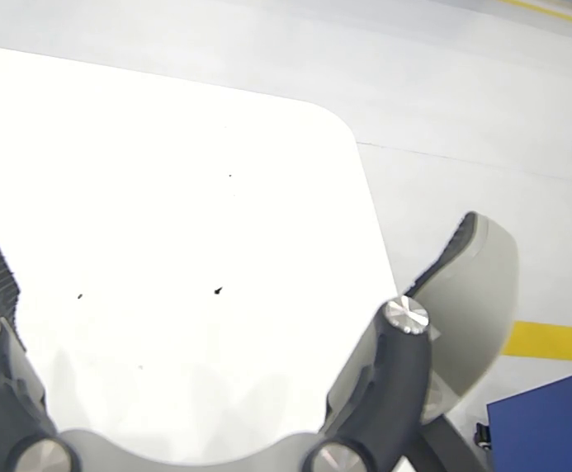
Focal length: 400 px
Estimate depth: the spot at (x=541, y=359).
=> The depth is 118.6 cm.
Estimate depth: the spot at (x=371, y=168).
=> The depth is 138.9 cm.
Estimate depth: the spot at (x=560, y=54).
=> The depth is 245.9 cm.
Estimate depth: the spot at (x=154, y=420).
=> The depth is 21.6 cm.
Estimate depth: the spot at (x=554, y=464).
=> The depth is 75.6 cm.
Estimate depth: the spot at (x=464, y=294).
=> The depth is 10.0 cm.
